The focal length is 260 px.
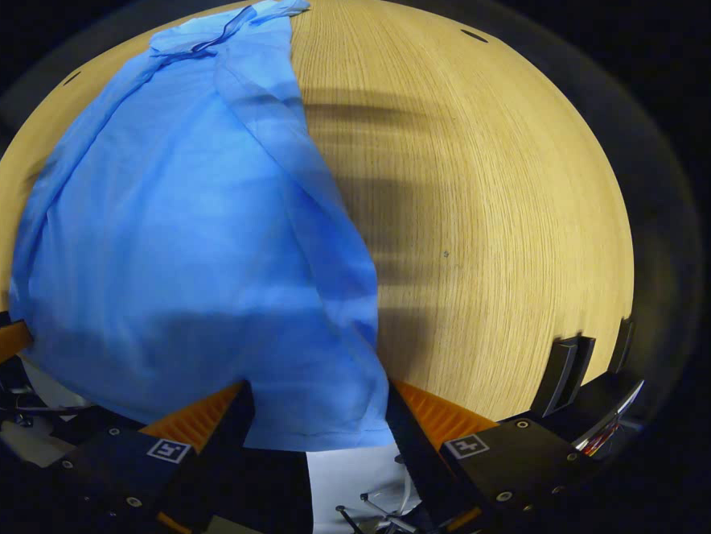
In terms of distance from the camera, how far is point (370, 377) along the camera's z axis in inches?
4.85

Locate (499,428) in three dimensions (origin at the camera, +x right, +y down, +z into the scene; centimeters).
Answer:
(6.1, 6.9, 7.0)

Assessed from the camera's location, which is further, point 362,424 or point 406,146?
point 406,146

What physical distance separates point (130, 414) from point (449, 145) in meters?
0.302

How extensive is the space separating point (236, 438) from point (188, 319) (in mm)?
74

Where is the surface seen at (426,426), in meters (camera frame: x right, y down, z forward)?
(0.034, 0.074, 0.086)

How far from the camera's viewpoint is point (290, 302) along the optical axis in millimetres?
121

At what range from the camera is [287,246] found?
0.123 metres

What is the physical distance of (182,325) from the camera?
0.356ft

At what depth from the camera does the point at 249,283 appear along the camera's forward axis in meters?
0.118

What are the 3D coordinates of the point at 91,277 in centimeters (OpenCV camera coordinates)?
(-16.0, 0.5, 9.4)

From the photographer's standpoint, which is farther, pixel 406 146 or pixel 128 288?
pixel 406 146

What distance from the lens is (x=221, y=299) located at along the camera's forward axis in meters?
0.114

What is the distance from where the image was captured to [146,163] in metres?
0.108

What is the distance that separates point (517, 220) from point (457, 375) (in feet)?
0.400

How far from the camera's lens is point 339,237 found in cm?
12.6

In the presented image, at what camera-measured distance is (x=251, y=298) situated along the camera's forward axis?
0.118 meters

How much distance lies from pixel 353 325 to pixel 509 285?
0.345 ft

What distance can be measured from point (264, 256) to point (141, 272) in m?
0.074
